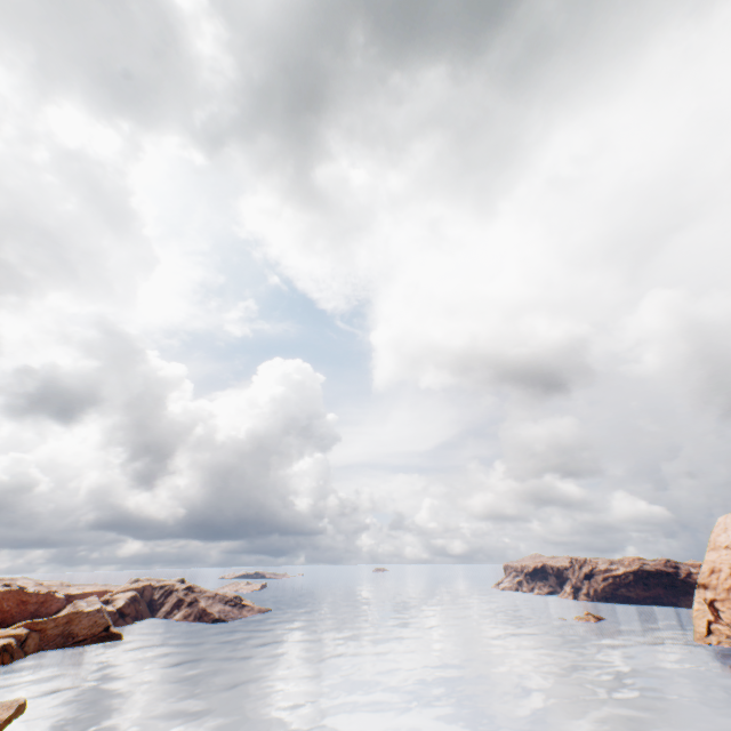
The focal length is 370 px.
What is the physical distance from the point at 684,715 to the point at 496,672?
26.6 m

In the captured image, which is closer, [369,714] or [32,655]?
[369,714]

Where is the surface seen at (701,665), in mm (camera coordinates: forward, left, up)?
(67188, -61833, -55115)

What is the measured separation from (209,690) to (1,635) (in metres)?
55.2

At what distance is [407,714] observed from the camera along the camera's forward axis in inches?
1925

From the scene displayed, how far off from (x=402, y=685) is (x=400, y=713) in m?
10.8

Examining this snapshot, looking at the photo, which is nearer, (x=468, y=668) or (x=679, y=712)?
(x=679, y=712)

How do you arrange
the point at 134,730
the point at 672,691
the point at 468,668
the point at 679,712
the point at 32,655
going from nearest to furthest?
the point at 134,730 < the point at 679,712 < the point at 672,691 < the point at 468,668 < the point at 32,655

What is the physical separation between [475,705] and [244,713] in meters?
32.0

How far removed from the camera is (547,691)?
2207 inches

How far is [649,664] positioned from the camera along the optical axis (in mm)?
68062

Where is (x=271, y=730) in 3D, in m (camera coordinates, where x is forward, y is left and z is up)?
(45.06, 11.62, -44.99)

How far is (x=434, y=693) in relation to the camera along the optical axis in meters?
55.7

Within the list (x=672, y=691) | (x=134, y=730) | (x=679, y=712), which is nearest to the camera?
(x=134, y=730)

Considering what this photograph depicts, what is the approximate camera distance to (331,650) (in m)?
79.8

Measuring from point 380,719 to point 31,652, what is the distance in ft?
272

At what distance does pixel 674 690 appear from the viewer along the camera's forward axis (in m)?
55.9

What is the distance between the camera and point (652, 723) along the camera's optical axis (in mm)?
45688

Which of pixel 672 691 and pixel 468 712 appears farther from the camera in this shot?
pixel 672 691

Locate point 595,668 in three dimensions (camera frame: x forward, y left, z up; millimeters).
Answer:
(65938, -41520, -54708)

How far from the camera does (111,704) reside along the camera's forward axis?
175 ft

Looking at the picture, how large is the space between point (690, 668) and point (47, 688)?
11031cm

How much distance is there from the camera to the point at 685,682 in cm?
5900
